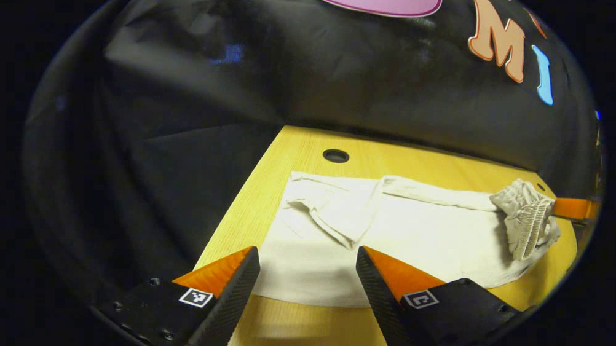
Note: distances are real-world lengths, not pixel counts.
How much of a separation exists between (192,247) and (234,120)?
1.401 ft

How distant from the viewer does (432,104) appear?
373 millimetres

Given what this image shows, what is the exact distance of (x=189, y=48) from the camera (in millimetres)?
283

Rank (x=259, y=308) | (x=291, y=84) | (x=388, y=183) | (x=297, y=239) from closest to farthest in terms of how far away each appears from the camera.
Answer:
(x=259, y=308) → (x=297, y=239) → (x=388, y=183) → (x=291, y=84)

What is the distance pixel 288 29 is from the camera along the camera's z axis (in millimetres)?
287

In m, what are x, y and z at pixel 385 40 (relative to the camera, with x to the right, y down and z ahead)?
(0.154, -0.301, 0.285)

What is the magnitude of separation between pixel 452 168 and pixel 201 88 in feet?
2.078

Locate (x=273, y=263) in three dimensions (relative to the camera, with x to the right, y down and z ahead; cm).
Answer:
(-3.4, 10.4, 17.6)

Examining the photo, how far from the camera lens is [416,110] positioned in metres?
0.393

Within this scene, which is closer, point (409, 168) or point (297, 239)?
point (297, 239)

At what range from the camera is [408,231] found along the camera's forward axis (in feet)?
0.760

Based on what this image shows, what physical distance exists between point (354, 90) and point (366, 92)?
26 millimetres

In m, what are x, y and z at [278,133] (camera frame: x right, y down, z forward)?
(-0.066, -0.101, 0.432)

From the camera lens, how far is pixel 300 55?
0.329 metres

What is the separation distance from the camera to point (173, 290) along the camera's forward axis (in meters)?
0.065

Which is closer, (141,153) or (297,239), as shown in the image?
(297,239)

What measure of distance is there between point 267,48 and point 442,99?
0.416 m

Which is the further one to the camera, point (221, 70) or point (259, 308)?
point (221, 70)

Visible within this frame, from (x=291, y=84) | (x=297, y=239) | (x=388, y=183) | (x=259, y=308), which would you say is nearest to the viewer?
(x=259, y=308)

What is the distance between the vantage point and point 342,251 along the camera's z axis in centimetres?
19.4

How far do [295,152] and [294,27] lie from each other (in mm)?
292

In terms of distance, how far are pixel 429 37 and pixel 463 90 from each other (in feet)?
0.563

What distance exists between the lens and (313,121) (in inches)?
17.57
